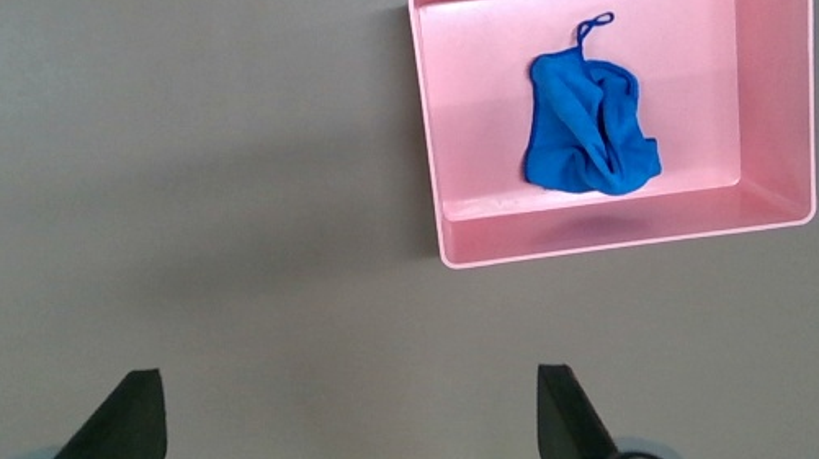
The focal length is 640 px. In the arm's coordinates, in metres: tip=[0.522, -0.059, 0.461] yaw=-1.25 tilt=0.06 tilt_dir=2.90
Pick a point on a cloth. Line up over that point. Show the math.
Cloth: pixel (590, 146)
Where the gripper would land: (391, 131)
Error right in the picture ≈ 0.174 m
Error up in the picture ≈ -0.004 m
Picture right, in the arm's axes = (cos(yaw), sin(yaw)) = (cos(-1.25), sin(-1.25)) = (0.315, -0.949)
Picture up, in the arm's axes = (-sin(yaw), cos(yaw)) = (0.949, 0.315)
Move = error right × picture right + error up × picture up = 0.174 × (0.315, -0.949) + (-0.004) × (0.949, 0.315) = (0.051, -0.166) m
Target = tip + move = (0.522, -0.059) + (0.051, -0.166) = (0.573, -0.225) m
Length of the move = √(0.051² + (-0.166)²) = 0.174 m
Lined up already (within 0.02 m)? 0.174 ≥ 0.02, so no
